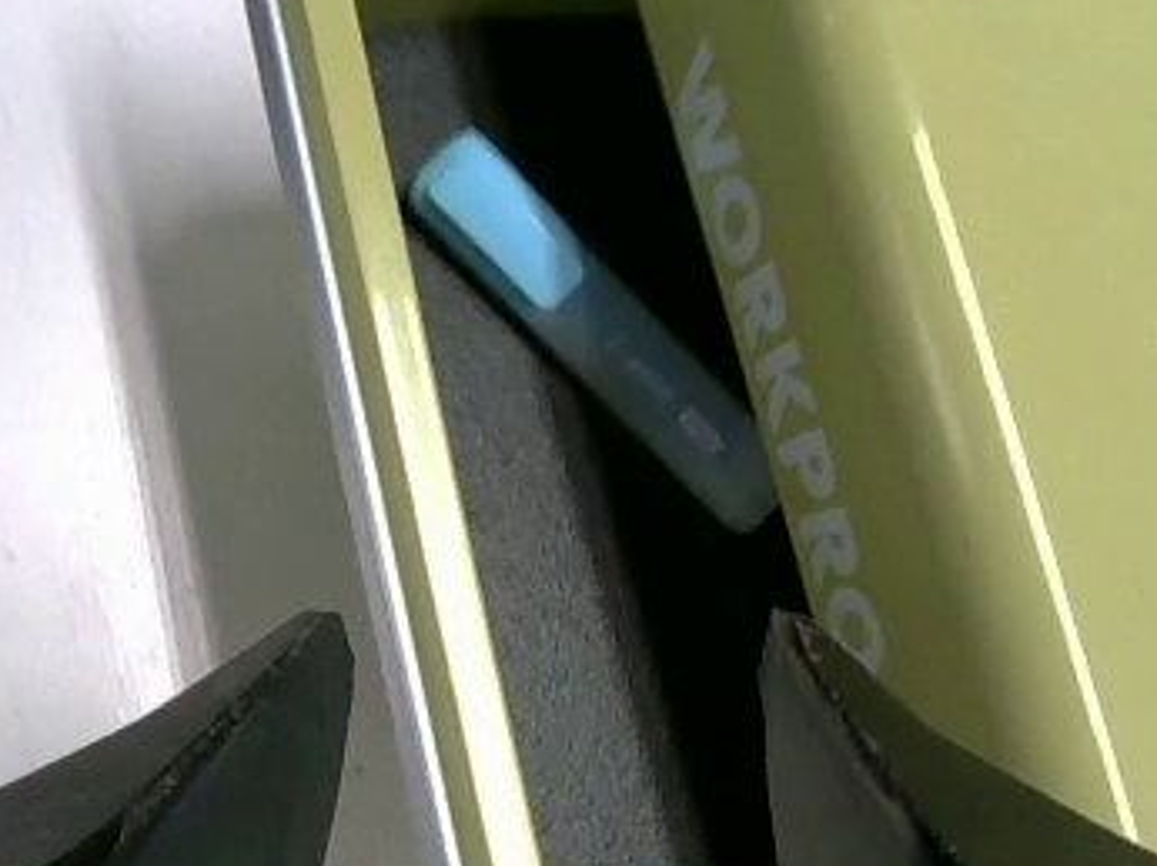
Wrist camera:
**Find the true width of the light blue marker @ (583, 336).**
Approx. 0.9 inches

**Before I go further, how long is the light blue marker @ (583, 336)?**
Approx. 4.6 inches

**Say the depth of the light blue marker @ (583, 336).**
Approx. 12.3 inches

